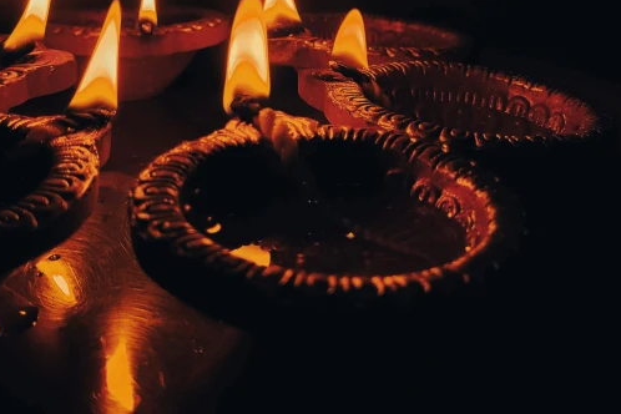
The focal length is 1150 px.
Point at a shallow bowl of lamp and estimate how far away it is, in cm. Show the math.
Location: (318, 222)
Endpoints: (131, 222), (520, 226)
Size in pixels = sqrt((520 - 131)**2 + (226 - 222)**2) = 389 px
Physical size ~ 6.4 cm
Distance from the camera = focal length * physical size / size in pixels = 1150 * 6.4 / 389 = 18.9 cm
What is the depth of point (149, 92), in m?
0.281
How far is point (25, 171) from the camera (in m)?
0.203
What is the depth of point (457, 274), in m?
0.163
